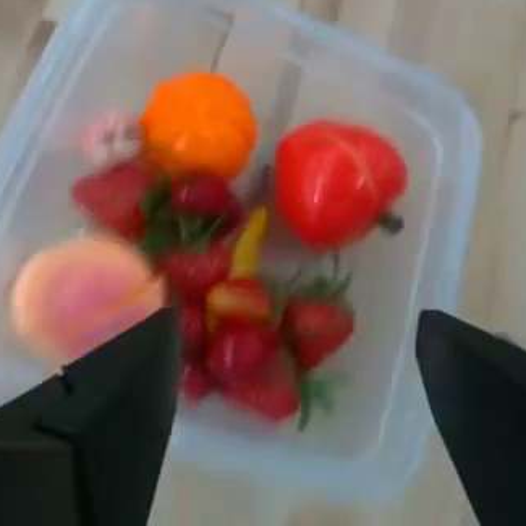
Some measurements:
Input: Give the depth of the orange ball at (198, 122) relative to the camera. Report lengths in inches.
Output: roughly 8.5 inches
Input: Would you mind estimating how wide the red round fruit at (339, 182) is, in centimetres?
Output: roughly 5.6 centimetres
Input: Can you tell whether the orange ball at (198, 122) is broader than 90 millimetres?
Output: no
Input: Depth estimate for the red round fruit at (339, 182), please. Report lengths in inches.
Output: roughly 8.4 inches
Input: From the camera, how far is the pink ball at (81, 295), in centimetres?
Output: roughly 18.2 centimetres
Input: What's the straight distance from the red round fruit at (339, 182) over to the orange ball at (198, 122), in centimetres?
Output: roughly 6.3 centimetres
